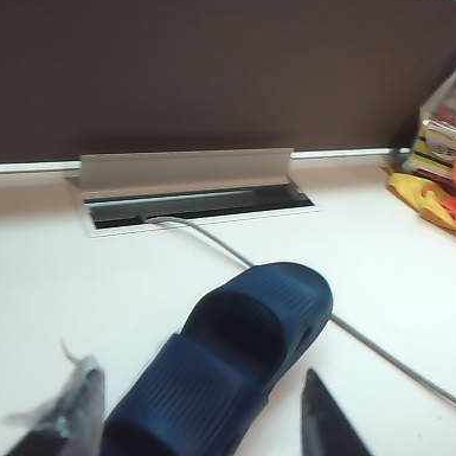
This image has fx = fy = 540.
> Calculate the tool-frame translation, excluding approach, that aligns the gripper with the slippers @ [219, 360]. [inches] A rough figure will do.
1 left, 12 down
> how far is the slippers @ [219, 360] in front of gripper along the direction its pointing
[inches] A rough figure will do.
11
